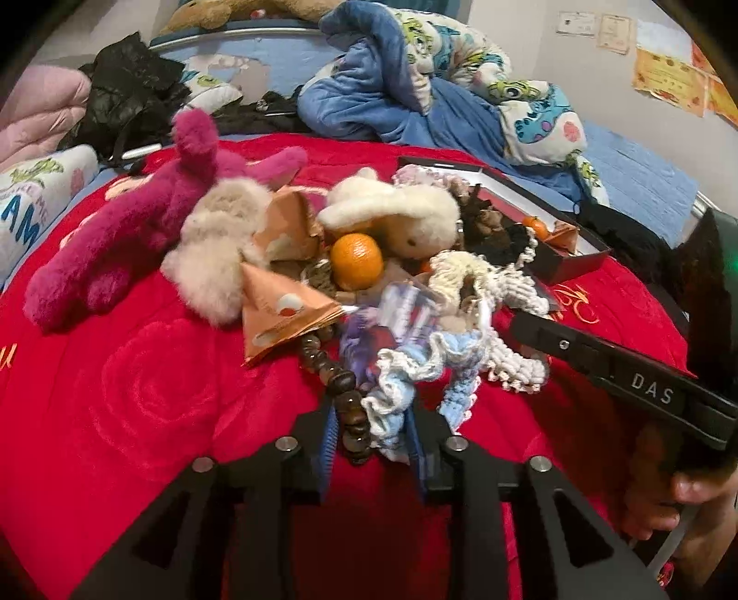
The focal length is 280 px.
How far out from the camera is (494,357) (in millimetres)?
148

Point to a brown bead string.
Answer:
(342, 393)

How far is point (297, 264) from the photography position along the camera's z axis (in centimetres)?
16.4

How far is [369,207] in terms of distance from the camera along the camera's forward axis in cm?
16.8

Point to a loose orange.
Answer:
[356,261]

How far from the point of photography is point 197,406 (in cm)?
10.7

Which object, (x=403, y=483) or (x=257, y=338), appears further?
(x=257, y=338)

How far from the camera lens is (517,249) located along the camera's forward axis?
18.2cm

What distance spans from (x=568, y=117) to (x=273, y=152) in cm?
100.7

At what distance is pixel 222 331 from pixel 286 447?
9.2cm

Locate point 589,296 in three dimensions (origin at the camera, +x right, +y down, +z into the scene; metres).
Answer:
(0.251, -0.022, 0.251)

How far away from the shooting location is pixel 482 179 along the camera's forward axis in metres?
0.492

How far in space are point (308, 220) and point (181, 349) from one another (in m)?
0.097

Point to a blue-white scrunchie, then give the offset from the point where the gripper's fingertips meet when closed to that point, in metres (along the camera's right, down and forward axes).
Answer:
[415,374], offset (0.017, -0.013, -0.028)

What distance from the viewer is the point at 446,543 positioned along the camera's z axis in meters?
0.082

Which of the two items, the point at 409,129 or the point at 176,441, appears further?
the point at 409,129

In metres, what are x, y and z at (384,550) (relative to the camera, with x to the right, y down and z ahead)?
(0.005, 0.088, 0.079)

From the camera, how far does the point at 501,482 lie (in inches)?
2.42

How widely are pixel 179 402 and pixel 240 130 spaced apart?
92.9 centimetres

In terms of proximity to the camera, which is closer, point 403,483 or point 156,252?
point 403,483
